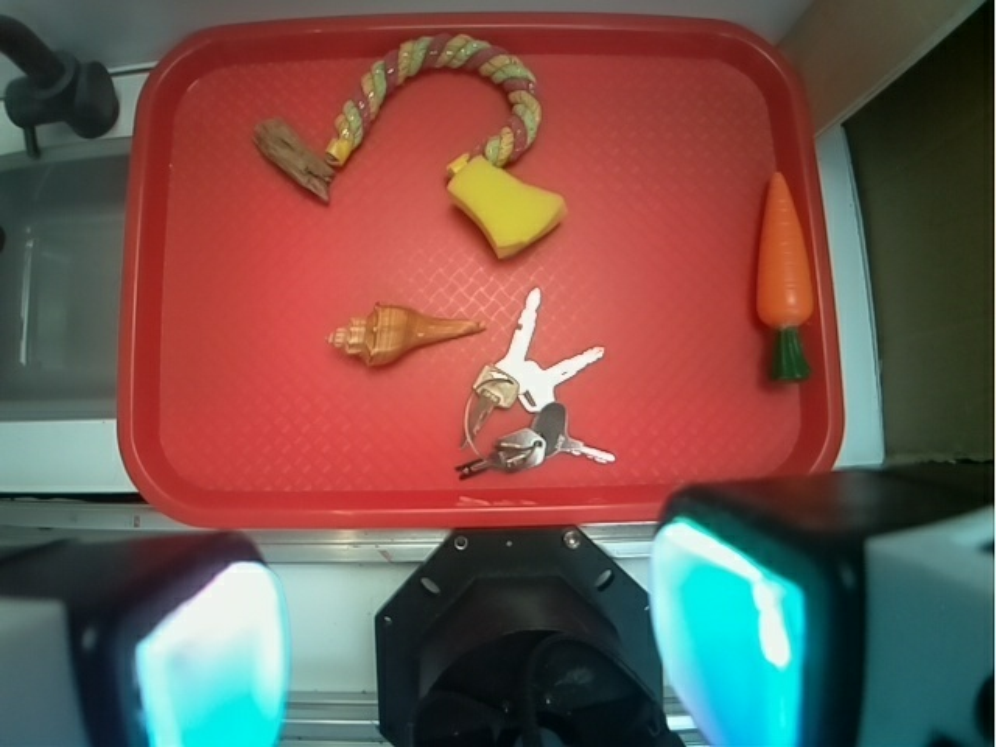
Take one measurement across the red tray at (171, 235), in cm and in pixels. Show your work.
Real size: about 40.1 cm
Edges: (125, 272), (828, 272)
Apparent size = 828 - 125 = 703 px
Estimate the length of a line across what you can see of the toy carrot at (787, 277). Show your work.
Real size: about 2.8 cm
Edges: (757, 277), (810, 277)
Apparent size = 810 - 757 = 53 px
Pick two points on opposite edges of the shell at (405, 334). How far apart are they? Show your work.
Real size: about 2.5 cm
Edges: (395, 305), (411, 351)
Apparent size = sqrt((411 - 395)^2 + (351 - 305)^2) = 49 px
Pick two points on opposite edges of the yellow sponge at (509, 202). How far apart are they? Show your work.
Real size: about 5.6 cm
Edges: (473, 158), (539, 239)
Apparent size = sqrt((539 - 473)^2 + (239 - 158)^2) = 104 px
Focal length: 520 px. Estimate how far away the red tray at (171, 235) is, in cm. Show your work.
Depth = focal length * real size / apparent size = 520 * 40.1 / 703 = 29.7 cm
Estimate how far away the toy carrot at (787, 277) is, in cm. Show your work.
Depth = focal length * real size / apparent size = 520 * 2.8 / 53 = 27.5 cm
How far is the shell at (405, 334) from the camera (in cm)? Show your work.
Depth = focal length * real size / apparent size = 520 * 2.5 / 49 = 26.5 cm
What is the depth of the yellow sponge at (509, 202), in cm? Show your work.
Depth = focal length * real size / apparent size = 520 * 5.6 / 104 = 28.0 cm
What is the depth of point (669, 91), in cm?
30.9
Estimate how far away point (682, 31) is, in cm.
30.1
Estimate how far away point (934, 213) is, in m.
0.256
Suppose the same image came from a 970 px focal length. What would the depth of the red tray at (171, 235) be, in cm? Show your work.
Depth = focal length * real size / apparent size = 970 * 40.1 / 703 = 55.3 cm
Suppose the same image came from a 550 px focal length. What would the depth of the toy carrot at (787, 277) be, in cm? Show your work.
Depth = focal length * real size / apparent size = 550 * 2.8 / 53 = 29.1 cm
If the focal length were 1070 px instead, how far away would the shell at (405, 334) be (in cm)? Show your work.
Depth = focal length * real size / apparent size = 1070 * 2.5 / 49 = 54.6 cm
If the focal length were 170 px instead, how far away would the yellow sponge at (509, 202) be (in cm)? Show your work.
Depth = focal length * real size / apparent size = 170 * 5.6 / 104 = 9.2 cm
